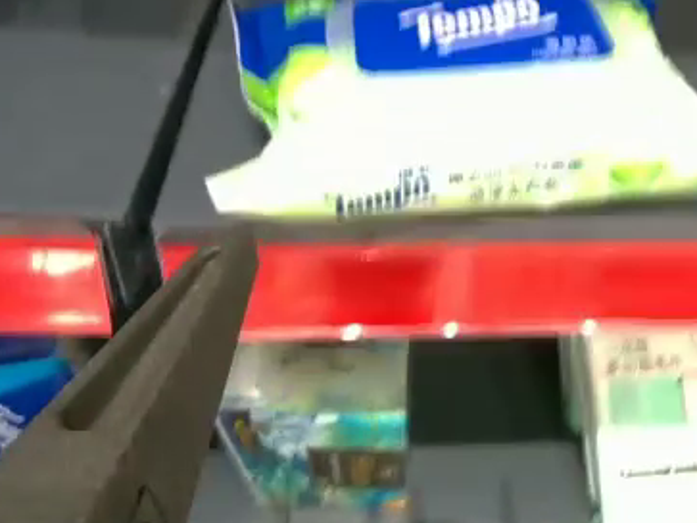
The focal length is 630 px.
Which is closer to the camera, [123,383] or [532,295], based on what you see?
[123,383]

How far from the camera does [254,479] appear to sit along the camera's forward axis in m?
0.541

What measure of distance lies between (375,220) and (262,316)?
0.057 metres

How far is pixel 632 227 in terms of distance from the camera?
236 millimetres

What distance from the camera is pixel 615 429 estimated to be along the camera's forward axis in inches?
20.83

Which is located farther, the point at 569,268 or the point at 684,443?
the point at 684,443

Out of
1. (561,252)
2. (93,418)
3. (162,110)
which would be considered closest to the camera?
(93,418)

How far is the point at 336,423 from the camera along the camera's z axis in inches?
17.74

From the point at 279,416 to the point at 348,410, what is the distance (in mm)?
48

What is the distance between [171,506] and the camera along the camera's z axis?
9.3 cm

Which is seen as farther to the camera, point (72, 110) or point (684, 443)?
point (684, 443)

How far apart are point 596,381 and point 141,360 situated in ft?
1.730

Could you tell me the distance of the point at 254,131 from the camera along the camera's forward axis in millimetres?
288

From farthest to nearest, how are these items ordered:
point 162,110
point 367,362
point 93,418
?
point 367,362 → point 162,110 → point 93,418

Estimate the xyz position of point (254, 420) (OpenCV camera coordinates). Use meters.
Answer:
(-0.064, 0.110, 0.456)

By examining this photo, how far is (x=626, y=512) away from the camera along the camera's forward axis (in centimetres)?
53.4

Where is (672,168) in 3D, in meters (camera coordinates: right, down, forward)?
(0.122, -0.035, 0.225)

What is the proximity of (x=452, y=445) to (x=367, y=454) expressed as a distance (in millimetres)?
156

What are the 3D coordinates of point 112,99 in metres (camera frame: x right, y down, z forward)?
(-0.103, -0.072, 0.303)

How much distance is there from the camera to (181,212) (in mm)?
254

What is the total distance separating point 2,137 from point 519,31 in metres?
0.215

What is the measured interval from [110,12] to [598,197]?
10.61 inches

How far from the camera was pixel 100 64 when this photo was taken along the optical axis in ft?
1.055
